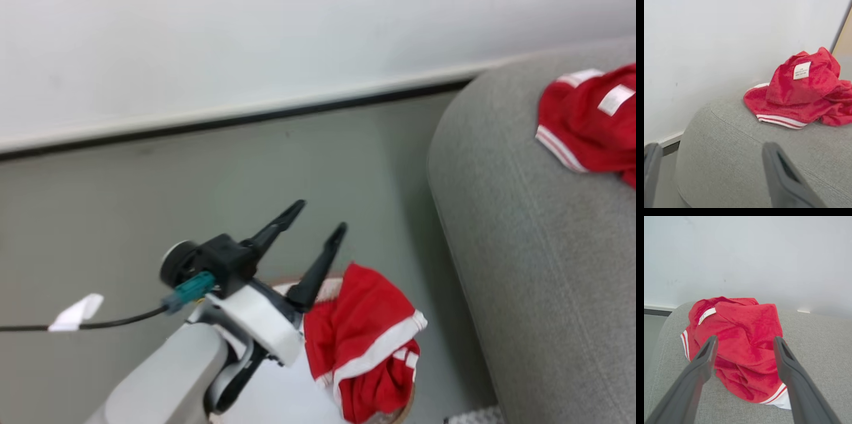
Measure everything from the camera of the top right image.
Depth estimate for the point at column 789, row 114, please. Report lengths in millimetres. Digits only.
449
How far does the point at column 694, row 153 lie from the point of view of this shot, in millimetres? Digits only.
492
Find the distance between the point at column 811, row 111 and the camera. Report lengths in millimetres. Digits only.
447
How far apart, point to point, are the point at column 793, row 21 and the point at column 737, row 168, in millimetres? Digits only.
853
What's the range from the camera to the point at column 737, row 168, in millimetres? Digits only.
435
